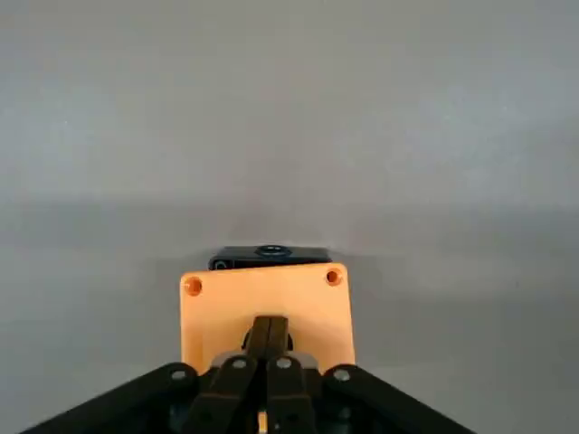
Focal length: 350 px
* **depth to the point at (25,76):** 22 cm
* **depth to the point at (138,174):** 22 cm
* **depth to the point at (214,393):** 9 cm
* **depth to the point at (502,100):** 22 cm
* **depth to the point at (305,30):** 21 cm
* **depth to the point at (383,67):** 21 cm
